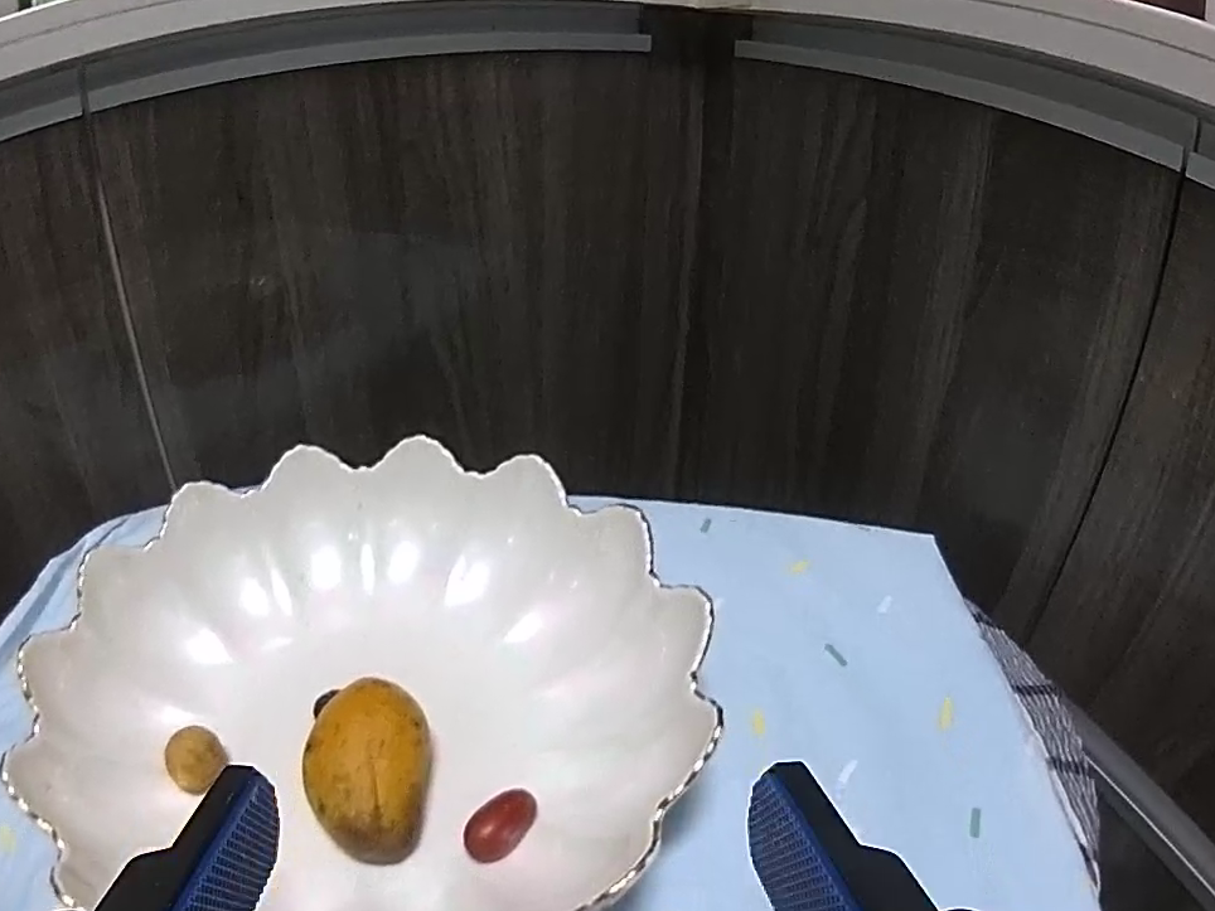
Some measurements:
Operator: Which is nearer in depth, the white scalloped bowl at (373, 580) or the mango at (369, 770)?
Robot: Checking the white scalloped bowl at (373, 580) against the mango at (369, 770), the one with less depth is the mango.
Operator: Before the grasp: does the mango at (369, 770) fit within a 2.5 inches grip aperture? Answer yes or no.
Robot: Yes
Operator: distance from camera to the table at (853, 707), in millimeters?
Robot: In camera coordinates, the table at (853, 707) has a depth of 335 millimeters.
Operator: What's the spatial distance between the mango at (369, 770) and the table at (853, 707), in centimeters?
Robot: Going straight from the mango at (369, 770) to the table at (853, 707) covers 22 centimeters.
